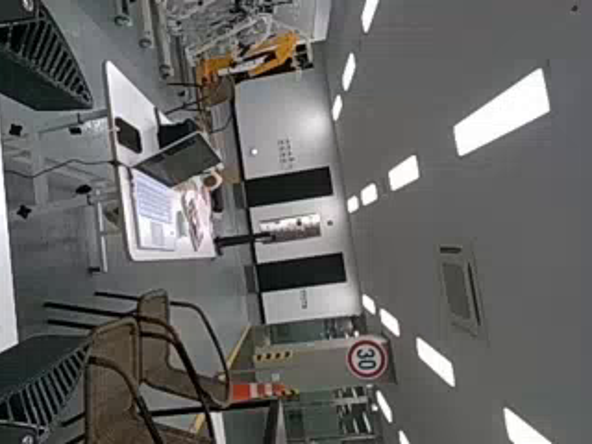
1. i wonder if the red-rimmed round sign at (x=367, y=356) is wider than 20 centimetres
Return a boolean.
True
